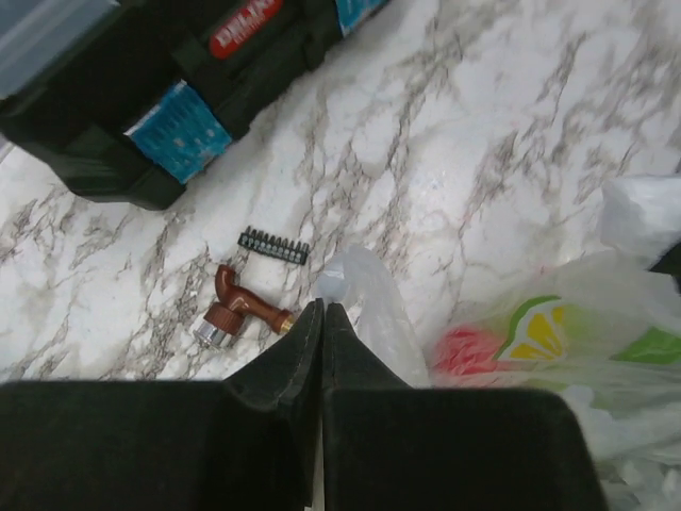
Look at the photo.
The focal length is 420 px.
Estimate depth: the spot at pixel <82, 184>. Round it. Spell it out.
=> thirty-five centimetres
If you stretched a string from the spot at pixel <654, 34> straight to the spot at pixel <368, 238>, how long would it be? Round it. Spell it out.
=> thirty-nine centimetres
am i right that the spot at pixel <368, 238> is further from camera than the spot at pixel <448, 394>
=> yes
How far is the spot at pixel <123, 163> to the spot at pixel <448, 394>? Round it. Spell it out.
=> thirty-seven centimetres
